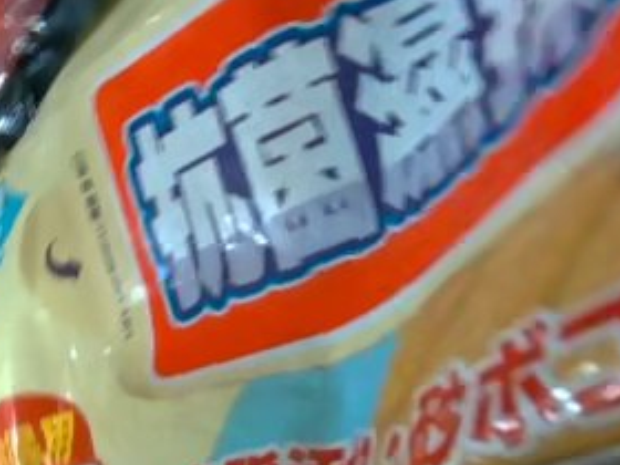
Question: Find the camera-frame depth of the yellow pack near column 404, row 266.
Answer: Roughly 3.4 inches.

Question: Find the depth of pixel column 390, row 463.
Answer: Roughly 3.3 inches.

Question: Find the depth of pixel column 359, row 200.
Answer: Roughly 3.5 inches.

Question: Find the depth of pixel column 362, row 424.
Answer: Roughly 3.4 inches.

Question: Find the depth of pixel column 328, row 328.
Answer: Roughly 3.5 inches.

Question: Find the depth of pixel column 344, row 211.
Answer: Roughly 3.5 inches.

